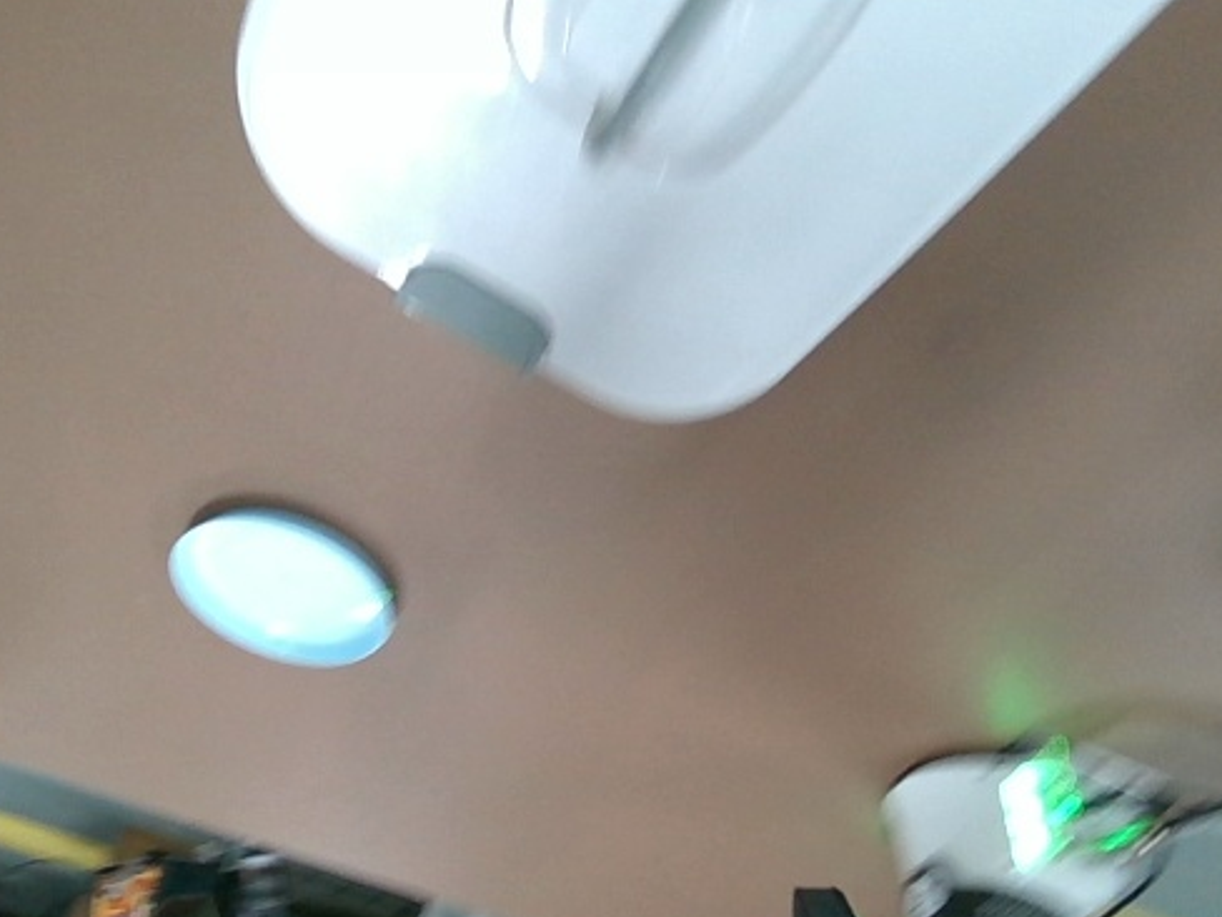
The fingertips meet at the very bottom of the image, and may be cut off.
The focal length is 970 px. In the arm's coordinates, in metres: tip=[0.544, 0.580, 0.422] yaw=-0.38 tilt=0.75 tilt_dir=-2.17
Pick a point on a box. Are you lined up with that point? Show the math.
Box: pixel (664, 226)
Going straight down, the gripper lands at: (683, 162)
Offset right in the picture ≈ -0.005 m
Offset up in the picture ≈ -0.027 m
Picture right, in the arm's axes = (cos(yaw), sin(yaw)) = (cos(-0.38), sin(-0.38)) = (0.929, -0.371)
Picture up, in the arm's axes = (-sin(yaw), cos(yaw)) = (0.371, 0.929)
Move = offset right * picture right + offset up * picture up = -0.005 * (0.929, -0.371) + (-0.027) * (0.371, 0.929) = (-0.015, -0.023) m
Goal = tip + move = (0.544, 0.580) + (-0.015, -0.023) = (0.529, 0.557) m
Distance to move = sqrt((-0.015)^2 + (-0.023)^2) = 0.027 m
Lined up (within 0.02 m)? 0.027 >= 0.02, so no
